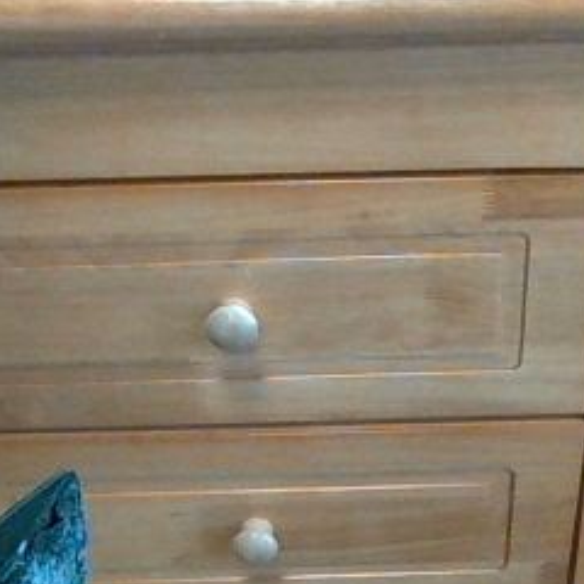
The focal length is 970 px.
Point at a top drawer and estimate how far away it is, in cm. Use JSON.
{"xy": [517, 108], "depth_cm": 43.2}
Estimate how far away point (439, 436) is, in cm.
53.3
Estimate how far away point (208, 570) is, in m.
0.585
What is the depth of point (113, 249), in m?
0.467
